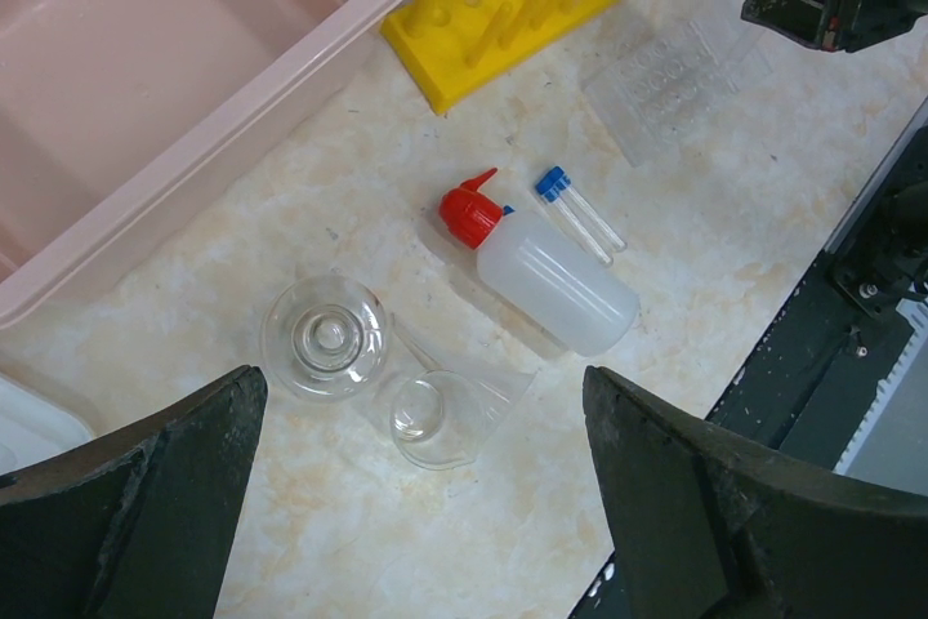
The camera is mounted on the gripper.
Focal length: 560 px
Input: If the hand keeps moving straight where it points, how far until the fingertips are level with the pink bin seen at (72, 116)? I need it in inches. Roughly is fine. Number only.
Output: 9
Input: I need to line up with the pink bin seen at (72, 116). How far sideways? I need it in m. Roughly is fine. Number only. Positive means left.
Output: 0.22
